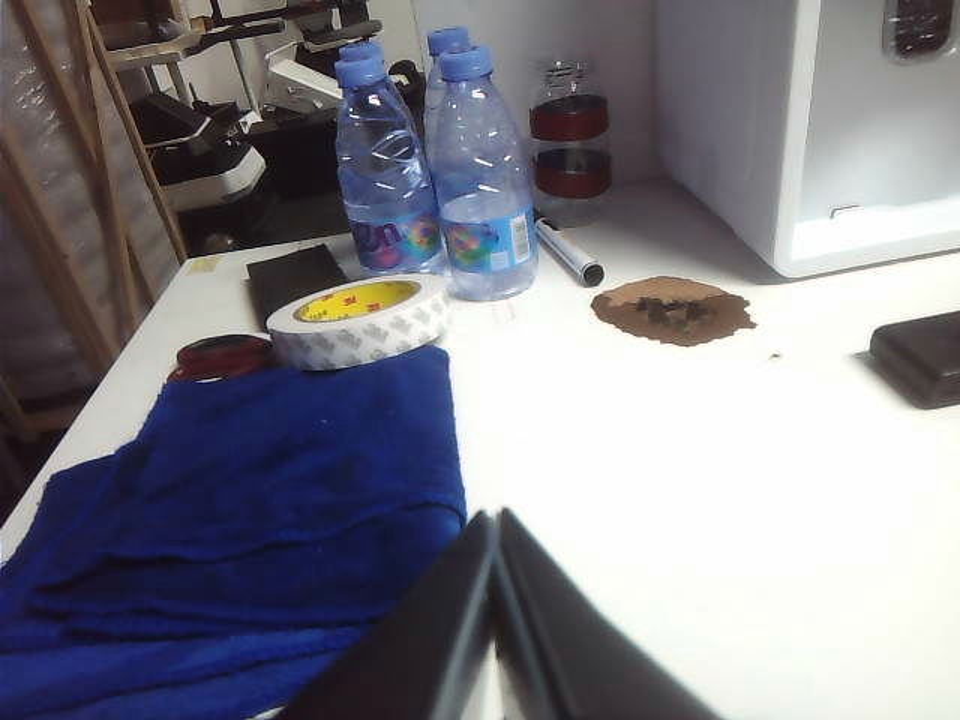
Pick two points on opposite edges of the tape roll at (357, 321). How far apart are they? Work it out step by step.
Physical size ≈ 11.2 cm
Edges: (274, 345), (448, 299)
Apparent size = √((448 - 274)² + (345 - 299)²) = 180 px
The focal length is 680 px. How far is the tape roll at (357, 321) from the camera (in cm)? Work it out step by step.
Distance from the camera = focal length × physical size / apparent size = 680 × 11.2 / 180 = 42.3 cm
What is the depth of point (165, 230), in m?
1.94
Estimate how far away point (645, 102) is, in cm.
61.1
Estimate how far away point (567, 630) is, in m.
0.07
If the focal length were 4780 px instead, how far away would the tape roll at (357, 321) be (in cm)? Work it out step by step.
Distance from the camera = focal length × physical size / apparent size = 4780 × 11.2 / 180 = 297.4 cm
